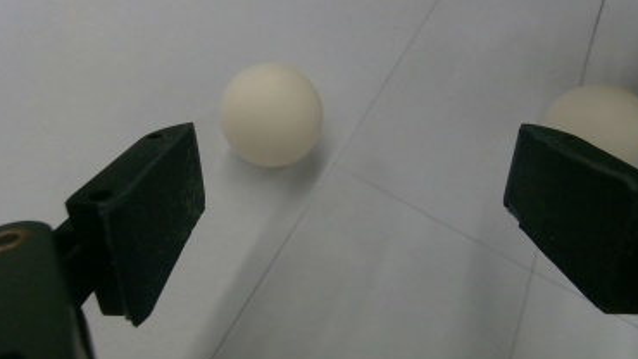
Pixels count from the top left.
**Question:** How wide do my fingers need to spread to hold the ball?
**Answer:** 37 millimetres

